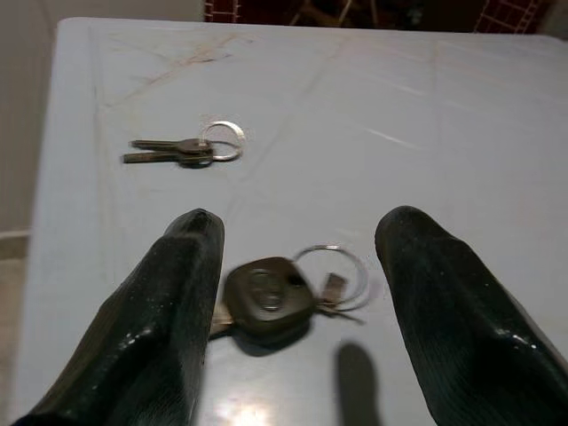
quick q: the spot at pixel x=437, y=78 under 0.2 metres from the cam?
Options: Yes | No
No

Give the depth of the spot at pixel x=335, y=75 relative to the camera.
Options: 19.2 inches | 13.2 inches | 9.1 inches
13.2 inches

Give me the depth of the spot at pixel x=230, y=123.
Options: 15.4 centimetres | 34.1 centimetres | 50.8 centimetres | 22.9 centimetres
22.9 centimetres

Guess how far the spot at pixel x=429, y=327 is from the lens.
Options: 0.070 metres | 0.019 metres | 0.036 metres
0.070 metres

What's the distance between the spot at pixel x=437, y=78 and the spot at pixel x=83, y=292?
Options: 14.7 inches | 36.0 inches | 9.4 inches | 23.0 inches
14.7 inches

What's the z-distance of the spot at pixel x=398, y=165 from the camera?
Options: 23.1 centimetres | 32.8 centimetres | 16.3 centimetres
23.1 centimetres

